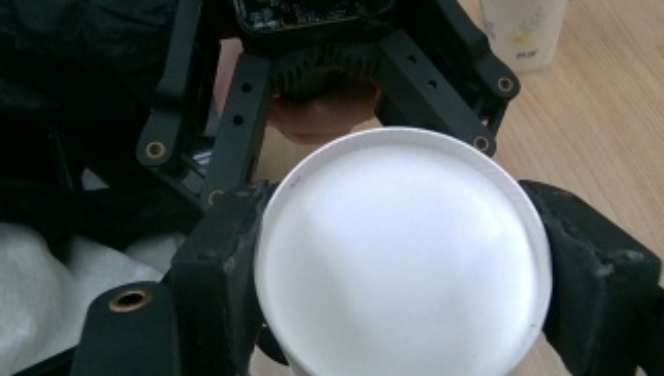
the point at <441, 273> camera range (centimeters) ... 8
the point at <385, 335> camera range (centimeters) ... 8
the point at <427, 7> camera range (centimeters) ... 14
